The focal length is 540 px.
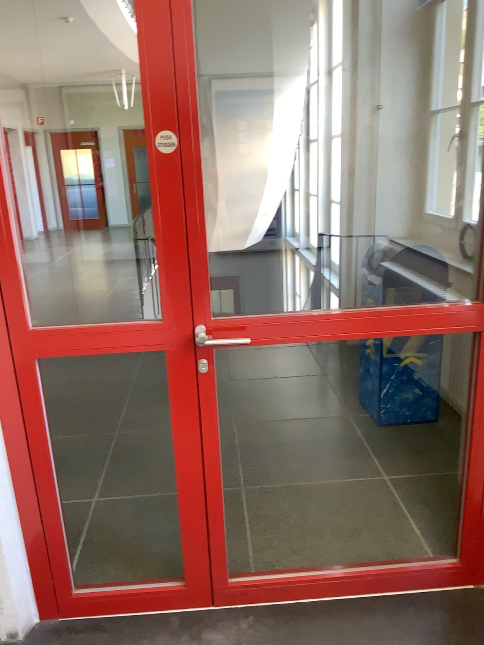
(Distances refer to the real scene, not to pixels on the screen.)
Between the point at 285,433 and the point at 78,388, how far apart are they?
5.33ft

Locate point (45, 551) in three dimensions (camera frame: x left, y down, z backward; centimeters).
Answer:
(68, 82, -186)

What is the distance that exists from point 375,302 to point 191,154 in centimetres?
195

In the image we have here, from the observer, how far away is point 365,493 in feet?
8.46

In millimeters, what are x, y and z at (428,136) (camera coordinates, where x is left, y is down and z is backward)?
(-1223, -1170, -3494)

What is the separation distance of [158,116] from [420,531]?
1.98 m

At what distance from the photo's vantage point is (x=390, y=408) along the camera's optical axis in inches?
126

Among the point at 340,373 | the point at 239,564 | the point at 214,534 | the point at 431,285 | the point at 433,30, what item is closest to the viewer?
the point at 214,534

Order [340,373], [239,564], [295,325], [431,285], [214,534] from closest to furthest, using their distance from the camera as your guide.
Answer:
[295,325]
[214,534]
[239,564]
[431,285]
[340,373]

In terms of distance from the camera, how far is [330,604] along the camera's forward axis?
1.92 m

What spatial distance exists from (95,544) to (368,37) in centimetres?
416

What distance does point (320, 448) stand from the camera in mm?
3010

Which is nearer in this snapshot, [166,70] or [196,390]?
[166,70]

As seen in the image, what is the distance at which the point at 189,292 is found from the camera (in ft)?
5.31

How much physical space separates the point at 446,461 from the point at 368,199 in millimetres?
2580

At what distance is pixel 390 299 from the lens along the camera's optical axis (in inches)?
122

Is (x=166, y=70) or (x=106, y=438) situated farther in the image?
(x=106, y=438)

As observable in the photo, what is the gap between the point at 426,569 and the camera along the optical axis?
6.46ft

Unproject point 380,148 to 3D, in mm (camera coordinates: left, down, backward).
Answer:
(-1186, -1417, -4551)

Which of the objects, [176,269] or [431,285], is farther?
[431,285]

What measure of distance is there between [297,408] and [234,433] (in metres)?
0.51

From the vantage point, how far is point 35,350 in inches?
65.0

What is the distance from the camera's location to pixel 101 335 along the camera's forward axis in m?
1.66
